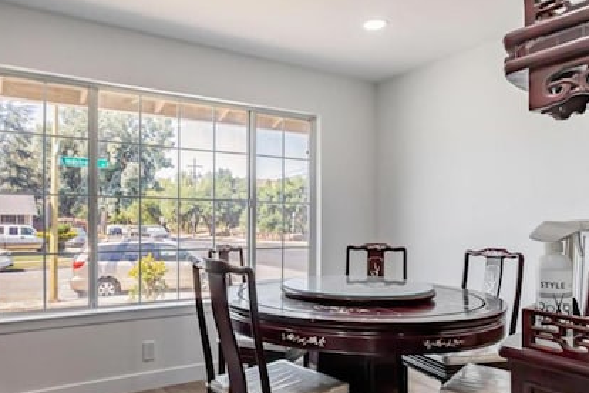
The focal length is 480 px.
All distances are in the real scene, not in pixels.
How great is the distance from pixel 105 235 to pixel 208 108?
131 centimetres

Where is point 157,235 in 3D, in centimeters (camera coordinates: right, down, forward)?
(-106, 31, 365)

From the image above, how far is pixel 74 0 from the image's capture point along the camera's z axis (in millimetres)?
3040

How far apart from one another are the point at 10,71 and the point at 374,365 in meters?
2.88

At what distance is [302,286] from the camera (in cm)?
256

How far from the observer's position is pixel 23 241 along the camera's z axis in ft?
10.2

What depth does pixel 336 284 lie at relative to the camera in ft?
8.91

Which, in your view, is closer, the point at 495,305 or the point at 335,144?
the point at 495,305

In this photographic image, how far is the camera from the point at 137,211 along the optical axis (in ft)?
11.7

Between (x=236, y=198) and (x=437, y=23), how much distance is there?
6.57ft

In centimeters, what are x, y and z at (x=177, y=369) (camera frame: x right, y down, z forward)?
(-89, 131, 353)

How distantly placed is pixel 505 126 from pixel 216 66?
224 centimetres

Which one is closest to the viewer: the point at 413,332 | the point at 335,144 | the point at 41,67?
the point at 413,332

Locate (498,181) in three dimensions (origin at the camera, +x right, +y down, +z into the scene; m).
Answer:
(1.53, -0.10, 3.68)

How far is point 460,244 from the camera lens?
3.94 meters

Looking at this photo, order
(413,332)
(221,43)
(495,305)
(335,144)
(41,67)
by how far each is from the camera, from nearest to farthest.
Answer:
(413,332), (495,305), (41,67), (221,43), (335,144)

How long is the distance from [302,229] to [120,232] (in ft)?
5.49

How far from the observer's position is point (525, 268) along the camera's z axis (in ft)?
11.3

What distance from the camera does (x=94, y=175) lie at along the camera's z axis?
11.2 ft

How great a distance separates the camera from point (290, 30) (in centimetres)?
353

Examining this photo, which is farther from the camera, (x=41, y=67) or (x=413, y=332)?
(x=41, y=67)

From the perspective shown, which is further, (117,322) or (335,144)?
(335,144)

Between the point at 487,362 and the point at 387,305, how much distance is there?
0.70m
